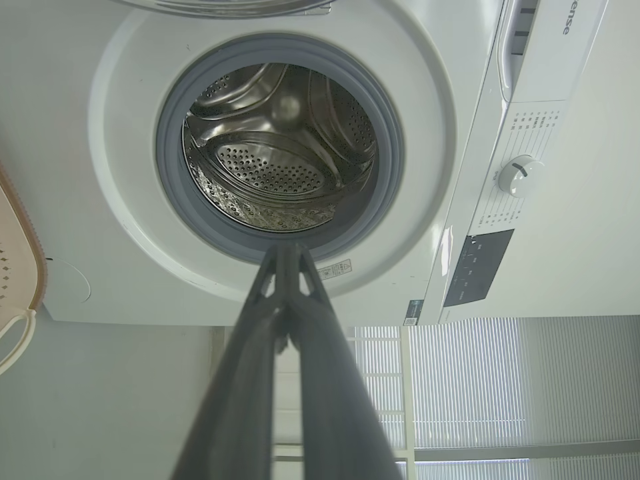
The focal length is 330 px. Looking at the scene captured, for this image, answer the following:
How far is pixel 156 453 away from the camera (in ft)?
3.613

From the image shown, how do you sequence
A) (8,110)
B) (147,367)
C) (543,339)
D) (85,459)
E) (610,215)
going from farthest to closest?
(543,339), (147,367), (85,459), (610,215), (8,110)

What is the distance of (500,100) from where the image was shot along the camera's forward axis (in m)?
0.396

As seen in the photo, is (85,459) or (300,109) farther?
(85,459)

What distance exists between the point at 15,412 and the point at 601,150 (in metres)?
1.052

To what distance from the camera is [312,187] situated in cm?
49.7

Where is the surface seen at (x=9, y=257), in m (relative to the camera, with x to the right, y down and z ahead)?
(-0.433, 0.025, 0.420)

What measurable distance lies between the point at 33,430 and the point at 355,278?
0.681 m

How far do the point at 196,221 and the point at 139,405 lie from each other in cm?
81.7

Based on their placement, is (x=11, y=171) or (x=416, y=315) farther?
(x=416, y=315)

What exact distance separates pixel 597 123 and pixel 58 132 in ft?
2.354

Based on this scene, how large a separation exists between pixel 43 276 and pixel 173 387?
37.91 inches

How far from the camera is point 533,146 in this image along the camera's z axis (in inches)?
17.51

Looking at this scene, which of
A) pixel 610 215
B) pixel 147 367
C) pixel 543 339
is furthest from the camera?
pixel 543 339

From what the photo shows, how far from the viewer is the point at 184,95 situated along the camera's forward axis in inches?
15.55

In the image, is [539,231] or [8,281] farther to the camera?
[539,231]

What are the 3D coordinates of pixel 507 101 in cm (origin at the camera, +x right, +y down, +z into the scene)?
(22.4, -16.7, 39.7)

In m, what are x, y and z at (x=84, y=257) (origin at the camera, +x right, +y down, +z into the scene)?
(-0.389, 0.030, 0.512)

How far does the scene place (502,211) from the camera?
504 mm

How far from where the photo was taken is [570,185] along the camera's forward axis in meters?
0.503

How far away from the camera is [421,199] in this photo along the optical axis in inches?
19.09

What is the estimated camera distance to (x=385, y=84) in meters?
0.400

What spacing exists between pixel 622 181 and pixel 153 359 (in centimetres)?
127.4
